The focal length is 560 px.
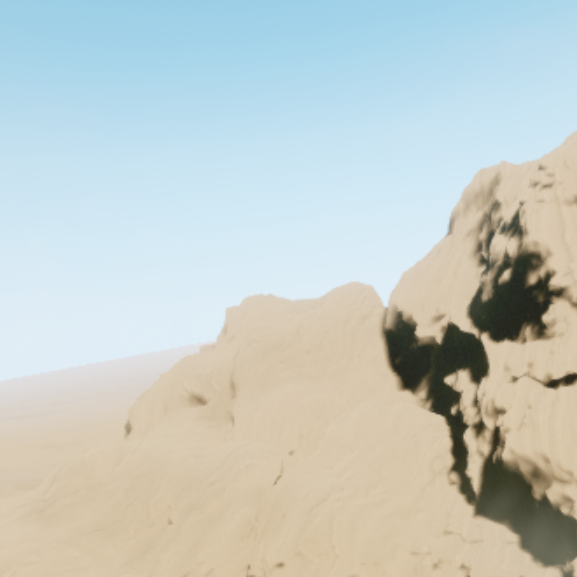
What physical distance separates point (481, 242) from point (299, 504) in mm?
34119

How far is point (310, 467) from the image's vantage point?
200ft

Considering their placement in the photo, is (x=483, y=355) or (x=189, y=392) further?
(x=189, y=392)

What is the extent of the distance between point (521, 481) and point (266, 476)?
2451 centimetres

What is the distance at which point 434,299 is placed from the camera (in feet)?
224

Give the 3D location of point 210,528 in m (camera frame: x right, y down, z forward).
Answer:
(-6.47, 20.98, 56.64)

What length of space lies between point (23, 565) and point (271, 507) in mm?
20819

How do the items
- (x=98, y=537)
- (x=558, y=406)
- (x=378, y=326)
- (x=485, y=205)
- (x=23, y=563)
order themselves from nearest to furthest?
(x=558, y=406) → (x=23, y=563) → (x=98, y=537) → (x=485, y=205) → (x=378, y=326)

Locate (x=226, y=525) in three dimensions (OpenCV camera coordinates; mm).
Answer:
(-5078, 20775, 56651)

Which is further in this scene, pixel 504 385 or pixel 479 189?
pixel 479 189

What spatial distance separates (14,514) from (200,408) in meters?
23.5

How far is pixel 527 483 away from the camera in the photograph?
4830cm

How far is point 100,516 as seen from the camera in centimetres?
5999

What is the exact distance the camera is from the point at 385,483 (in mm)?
58562

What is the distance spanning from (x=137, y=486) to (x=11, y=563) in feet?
36.8

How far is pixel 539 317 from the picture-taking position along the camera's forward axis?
5047cm

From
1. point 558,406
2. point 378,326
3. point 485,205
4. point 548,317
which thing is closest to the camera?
point 558,406

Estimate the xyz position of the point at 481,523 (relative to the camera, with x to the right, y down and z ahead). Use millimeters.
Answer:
(17581, 20456, 52716)

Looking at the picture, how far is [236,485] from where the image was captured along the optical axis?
2317 inches

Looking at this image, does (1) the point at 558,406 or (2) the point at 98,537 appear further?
(2) the point at 98,537

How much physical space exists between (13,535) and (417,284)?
157 feet

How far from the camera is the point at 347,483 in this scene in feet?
191

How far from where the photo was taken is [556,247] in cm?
4695
